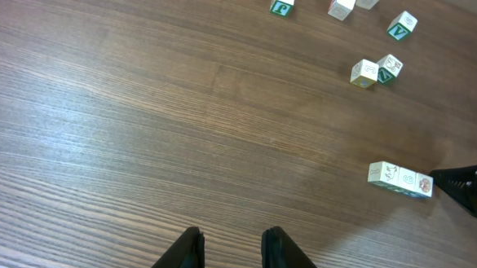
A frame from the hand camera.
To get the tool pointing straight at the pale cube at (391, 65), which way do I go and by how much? 9.8 inches to the right, 0.2 inches up
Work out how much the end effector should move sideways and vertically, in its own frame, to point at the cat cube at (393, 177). 8.9 inches to the right, 5.3 inches down
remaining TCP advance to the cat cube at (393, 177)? Roughly 10.0 inches
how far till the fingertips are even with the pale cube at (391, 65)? Roughly 14.5 inches
